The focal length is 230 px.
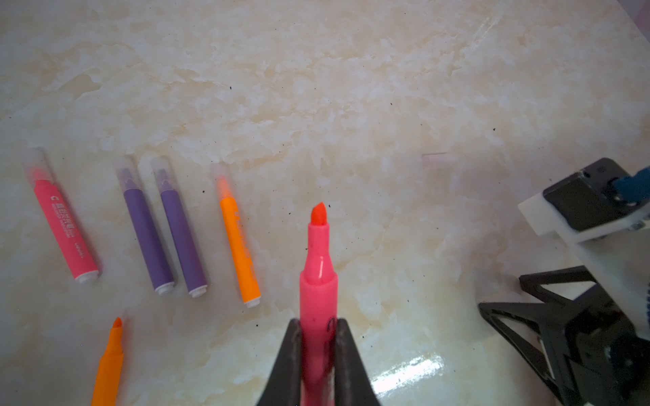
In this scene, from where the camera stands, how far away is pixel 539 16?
0.368 meters

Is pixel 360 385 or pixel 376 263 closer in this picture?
pixel 360 385

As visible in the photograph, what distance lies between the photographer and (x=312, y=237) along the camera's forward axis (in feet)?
0.267

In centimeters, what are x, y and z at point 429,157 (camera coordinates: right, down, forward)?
(13.6, -5.1, 27.3)

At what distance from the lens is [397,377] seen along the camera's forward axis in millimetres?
206

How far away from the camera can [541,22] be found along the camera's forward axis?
1.194 ft

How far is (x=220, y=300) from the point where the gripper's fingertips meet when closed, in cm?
14.8

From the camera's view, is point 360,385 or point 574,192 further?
point 574,192

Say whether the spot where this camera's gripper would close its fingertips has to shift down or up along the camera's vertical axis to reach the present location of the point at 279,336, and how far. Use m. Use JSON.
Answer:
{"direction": "down", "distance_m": 0.062}

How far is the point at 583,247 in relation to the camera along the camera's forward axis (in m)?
0.144

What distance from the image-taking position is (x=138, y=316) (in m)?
0.199

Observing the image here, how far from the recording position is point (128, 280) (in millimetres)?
206

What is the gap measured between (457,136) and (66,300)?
0.435 metres

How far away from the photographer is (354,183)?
0.255 meters

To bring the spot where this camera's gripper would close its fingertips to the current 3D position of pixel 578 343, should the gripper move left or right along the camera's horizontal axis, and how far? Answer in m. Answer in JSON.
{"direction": "right", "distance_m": 0.159}

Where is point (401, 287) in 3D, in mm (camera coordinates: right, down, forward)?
(85, 79, 228)

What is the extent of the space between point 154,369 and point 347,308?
0.171m

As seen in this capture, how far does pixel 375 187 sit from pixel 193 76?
0.817 feet

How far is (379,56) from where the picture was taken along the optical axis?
12.23 inches

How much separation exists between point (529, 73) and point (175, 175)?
487 mm

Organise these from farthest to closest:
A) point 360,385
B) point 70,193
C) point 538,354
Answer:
point 70,193, point 538,354, point 360,385

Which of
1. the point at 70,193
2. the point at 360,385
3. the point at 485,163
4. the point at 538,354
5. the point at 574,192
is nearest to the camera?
the point at 360,385

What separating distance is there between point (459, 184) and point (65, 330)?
0.406m

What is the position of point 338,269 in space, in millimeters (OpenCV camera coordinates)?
(22, 63, 227)

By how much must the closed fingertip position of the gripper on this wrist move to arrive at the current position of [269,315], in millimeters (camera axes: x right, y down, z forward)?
(-42, 46, 116)

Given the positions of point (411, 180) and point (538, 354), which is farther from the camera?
point (411, 180)

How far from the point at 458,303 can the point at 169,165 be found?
326 millimetres
